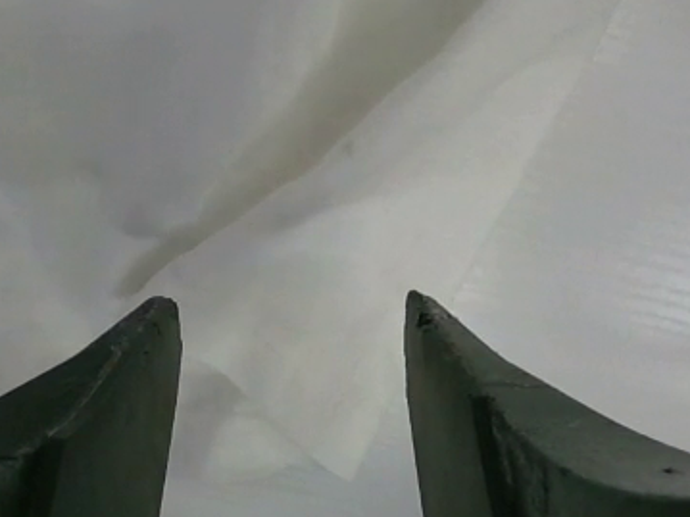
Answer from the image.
Which sits closer to the camera, the spot at pixel (x=450, y=68) or the spot at pixel (x=127, y=471), in this frame?
A. the spot at pixel (x=450, y=68)
B. the spot at pixel (x=127, y=471)
-> B.
What's the range from the camera to the spot at pixel (x=345, y=8)?
A. 6 in
B. 21 in
C. 38 in
D. 12 in
-> A.
Not the pixel distance, the real one: how far is the spot at pixel (x=439, y=196) from the spot at pixel (x=127, y=471)?
A. 4 in
B. 2 in
-> A.
I want to know how far the spot at pixel (x=29, y=183) is from the spot at pixel (x=314, y=139).
A. 3 in
B. 1 in
-> A.
Looking at this photo, what's the depth of the spot at pixel (x=314, y=139)?
A. 19 in
B. 12 in
C. 32 in
D. 7 in
-> D.
